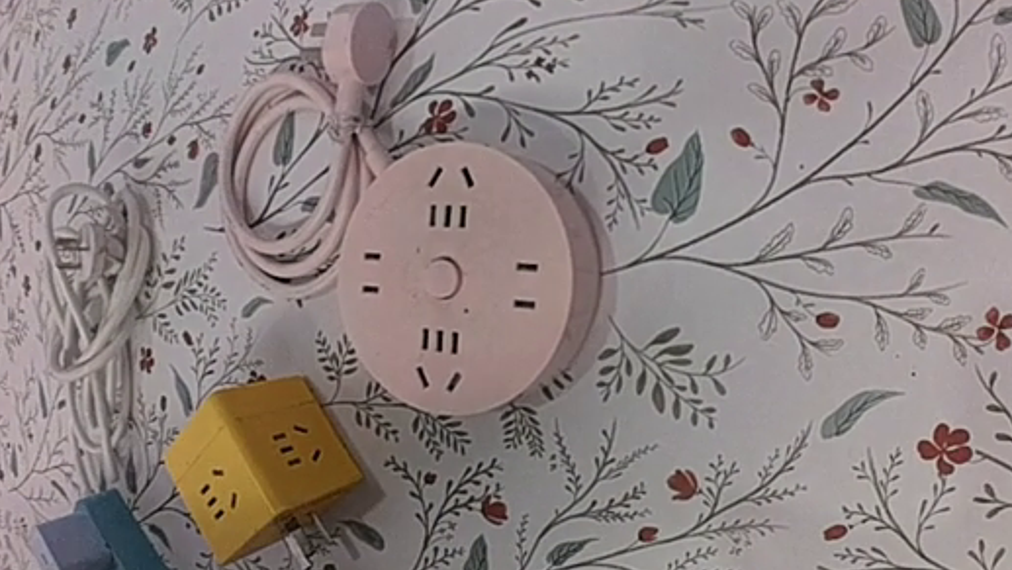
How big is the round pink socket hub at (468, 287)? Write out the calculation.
Physical span ≈ 9.8 cm
Opposite edges: (468, 142), (468, 416)
Span in pixels = 416 - 142 = 274 px
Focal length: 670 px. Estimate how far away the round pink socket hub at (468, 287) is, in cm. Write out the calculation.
Depth = focal length · physical span / span in pixels = 670 · 9.8 / 274 = 24.0 cm
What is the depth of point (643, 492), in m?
0.25
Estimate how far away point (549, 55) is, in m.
0.25
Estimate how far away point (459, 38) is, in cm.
25.9
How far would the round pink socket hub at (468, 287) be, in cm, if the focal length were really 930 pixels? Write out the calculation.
Depth = focal length · physical span / span in pixels = 930 · 9.8 / 274 = 33.3 cm
